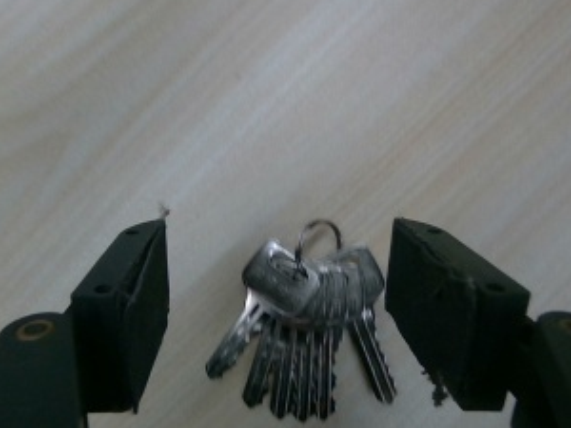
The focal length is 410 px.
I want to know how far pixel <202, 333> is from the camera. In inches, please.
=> 6 in
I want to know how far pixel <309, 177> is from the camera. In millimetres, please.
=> 146 mm
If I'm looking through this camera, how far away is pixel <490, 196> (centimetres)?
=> 15 cm
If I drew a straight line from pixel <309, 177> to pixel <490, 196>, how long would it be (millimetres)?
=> 62 mm
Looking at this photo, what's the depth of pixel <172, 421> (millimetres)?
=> 137 mm
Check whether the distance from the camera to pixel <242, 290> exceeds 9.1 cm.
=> yes
